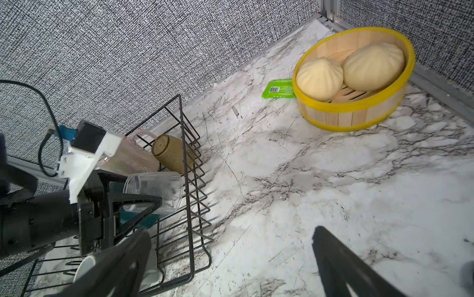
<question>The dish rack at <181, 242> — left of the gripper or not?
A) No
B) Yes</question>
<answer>B</answer>
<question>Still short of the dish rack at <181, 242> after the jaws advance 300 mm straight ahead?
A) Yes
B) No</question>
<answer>B</answer>
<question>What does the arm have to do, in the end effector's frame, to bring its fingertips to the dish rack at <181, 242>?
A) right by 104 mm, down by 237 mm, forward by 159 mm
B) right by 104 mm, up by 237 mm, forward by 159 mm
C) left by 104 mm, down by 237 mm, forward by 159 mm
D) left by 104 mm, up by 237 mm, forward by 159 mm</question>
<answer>C</answer>
